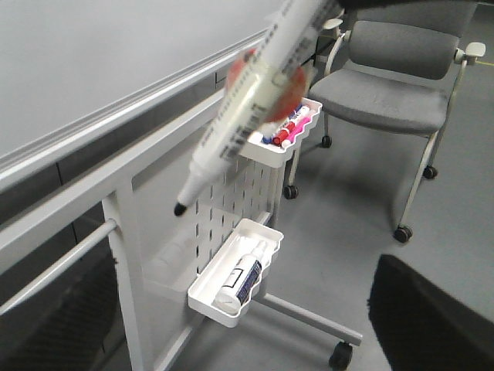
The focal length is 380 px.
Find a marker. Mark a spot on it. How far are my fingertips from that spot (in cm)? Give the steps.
Where the fingertips would meet: at (246, 278), depth ≈ 11.6 cm
Marker: at (263, 81), depth ≈ 12.7 cm
Forward = object depth - fingertip depth = 12.7 - 11.6 = 1.1 cm
Right of the fingertips ≈ 0.6 cm
Down from the fingertips ≈ -6.2 cm
Total distance = √(forward² + right² + down²) = √(1.1² + 0.6² + (-6.2)²) = 6.3 cm
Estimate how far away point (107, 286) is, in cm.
10.5
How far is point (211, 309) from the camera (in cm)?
56.3
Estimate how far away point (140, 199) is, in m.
0.38
